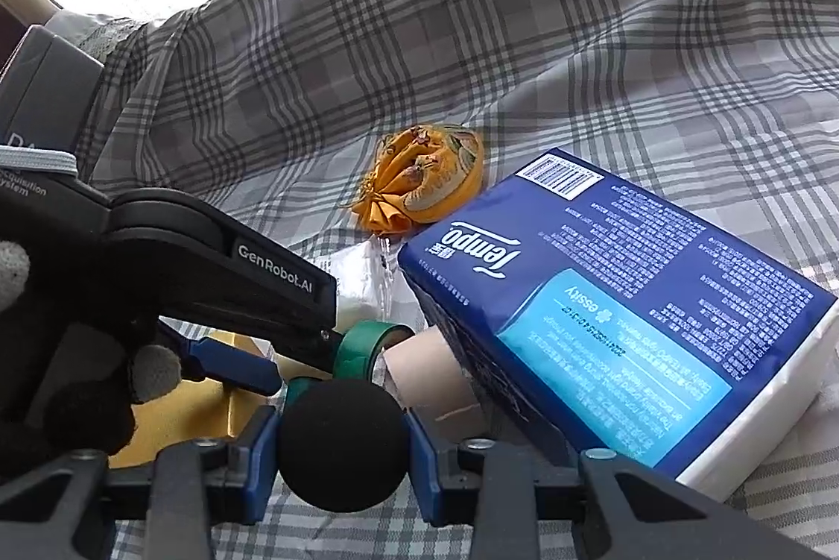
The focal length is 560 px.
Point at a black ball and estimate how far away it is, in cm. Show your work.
Position in the image: (345, 433)
Edges: (343, 379), (343, 512)
Span in the image = 512 - 379 = 133 px
Real span ~ 2.8 cm
Distance from the camera = focal length * real span / span in the image = 560 * 2.8 / 133 = 11.8 cm
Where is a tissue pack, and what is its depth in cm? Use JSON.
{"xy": [610, 315], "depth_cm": 16.7}
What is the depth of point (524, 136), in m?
0.384
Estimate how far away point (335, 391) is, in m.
0.116
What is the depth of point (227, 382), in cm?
26.9
